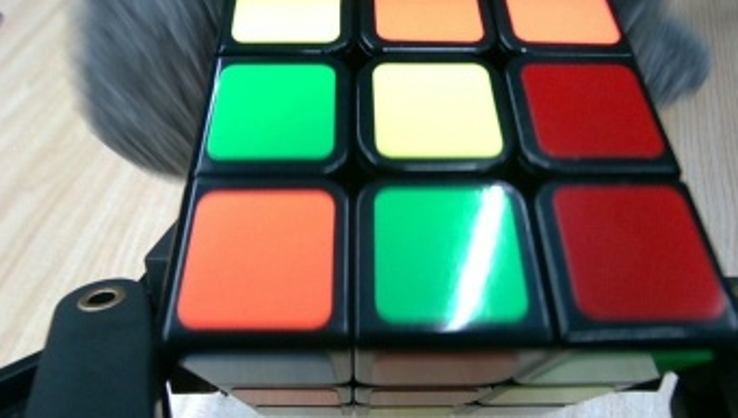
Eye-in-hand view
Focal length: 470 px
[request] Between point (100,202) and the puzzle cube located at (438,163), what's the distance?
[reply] ~22.0 centimeters
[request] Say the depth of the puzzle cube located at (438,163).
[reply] ~6.9 centimeters
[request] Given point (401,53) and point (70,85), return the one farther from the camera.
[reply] point (70,85)
